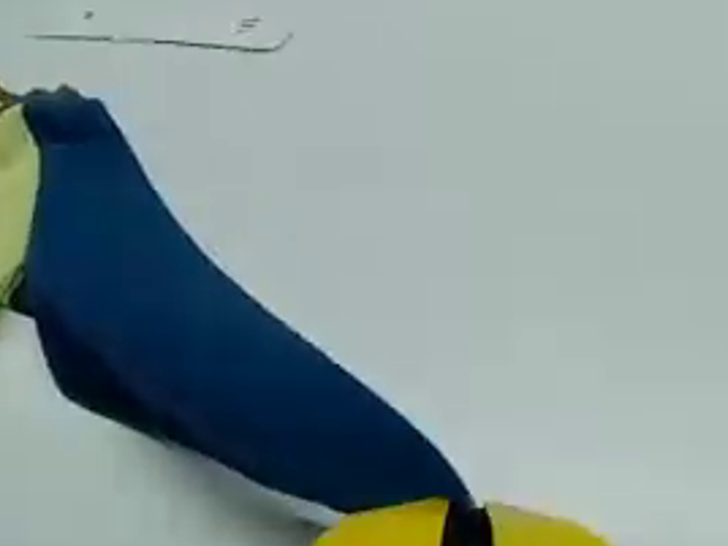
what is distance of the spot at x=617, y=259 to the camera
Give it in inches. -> 11.0 inches.
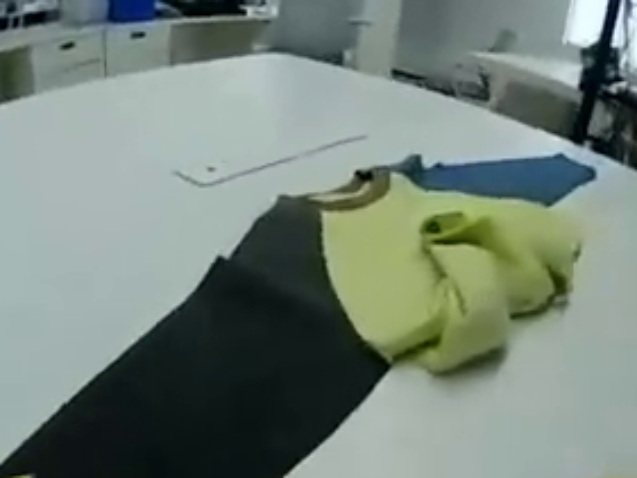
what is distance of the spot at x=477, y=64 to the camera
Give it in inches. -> 89.5 inches.
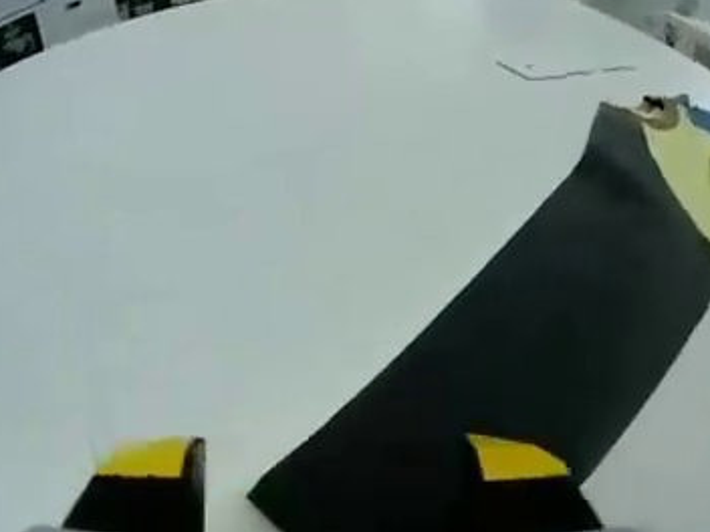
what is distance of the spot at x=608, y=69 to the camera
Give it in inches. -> 18.9 inches.
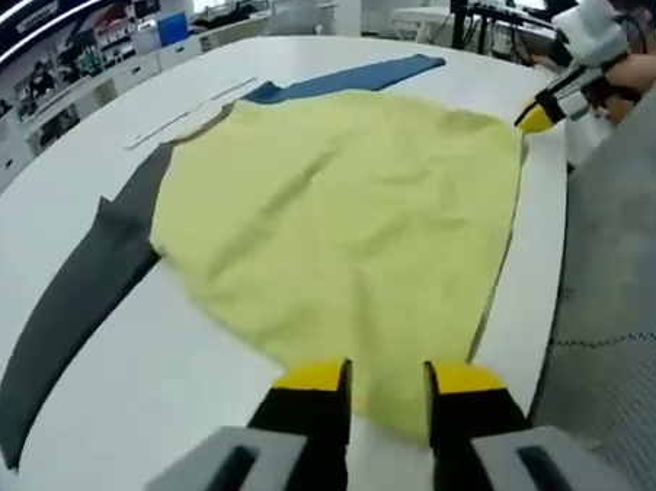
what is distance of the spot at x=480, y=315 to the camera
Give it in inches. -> 6.5 inches.
